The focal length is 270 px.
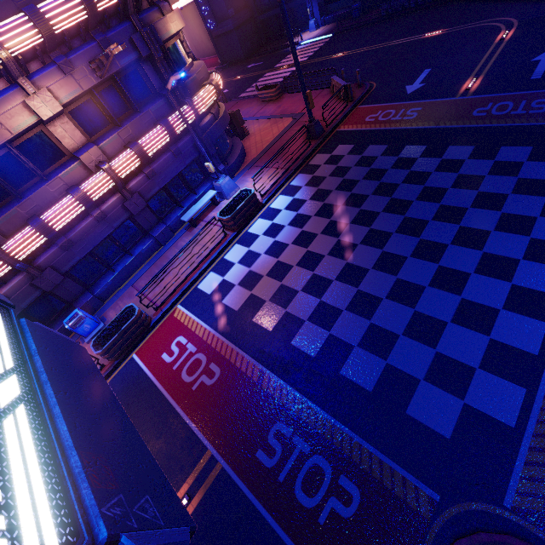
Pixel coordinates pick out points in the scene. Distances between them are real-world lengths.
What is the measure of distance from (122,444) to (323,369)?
21.9 feet

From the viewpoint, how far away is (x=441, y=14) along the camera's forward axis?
71.6ft

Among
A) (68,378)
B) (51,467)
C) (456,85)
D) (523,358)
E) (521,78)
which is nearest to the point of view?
(51,467)

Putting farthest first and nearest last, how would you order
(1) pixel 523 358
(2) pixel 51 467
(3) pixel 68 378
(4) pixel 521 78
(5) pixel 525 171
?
(4) pixel 521 78
(5) pixel 525 171
(1) pixel 523 358
(3) pixel 68 378
(2) pixel 51 467

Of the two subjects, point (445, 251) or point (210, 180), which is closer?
point (445, 251)

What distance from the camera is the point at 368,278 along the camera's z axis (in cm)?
928

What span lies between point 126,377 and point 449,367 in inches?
427

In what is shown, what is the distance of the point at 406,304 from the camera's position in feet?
27.0

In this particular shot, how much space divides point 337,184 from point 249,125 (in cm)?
1244

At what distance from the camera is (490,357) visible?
21.8ft

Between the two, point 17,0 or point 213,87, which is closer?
point 17,0

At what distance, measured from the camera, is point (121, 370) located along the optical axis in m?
10.8

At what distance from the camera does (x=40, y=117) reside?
10.1 metres

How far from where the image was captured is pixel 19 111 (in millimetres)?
9766

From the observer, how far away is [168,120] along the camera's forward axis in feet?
41.6

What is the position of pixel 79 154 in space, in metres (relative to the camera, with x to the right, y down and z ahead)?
(-8.05, -4.92, 11.38)

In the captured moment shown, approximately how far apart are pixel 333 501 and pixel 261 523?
5.79 feet

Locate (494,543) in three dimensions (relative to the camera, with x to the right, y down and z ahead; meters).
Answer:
(3.90, 4.77, 4.79)

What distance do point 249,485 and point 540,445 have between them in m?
6.39

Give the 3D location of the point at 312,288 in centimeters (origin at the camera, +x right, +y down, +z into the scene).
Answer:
(144, 57, 988)

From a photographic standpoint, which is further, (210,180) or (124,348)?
(210,180)

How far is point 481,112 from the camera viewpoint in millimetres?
12453

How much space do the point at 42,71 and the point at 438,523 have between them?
1747 centimetres
